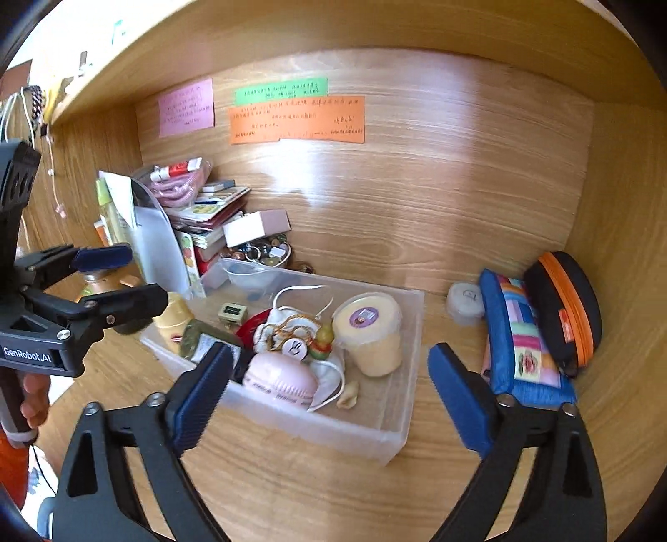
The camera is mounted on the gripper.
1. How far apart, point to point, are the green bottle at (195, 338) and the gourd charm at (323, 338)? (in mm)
114 mm
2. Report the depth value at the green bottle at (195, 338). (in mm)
198 mm
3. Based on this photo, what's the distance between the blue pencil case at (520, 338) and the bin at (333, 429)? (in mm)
210 mm
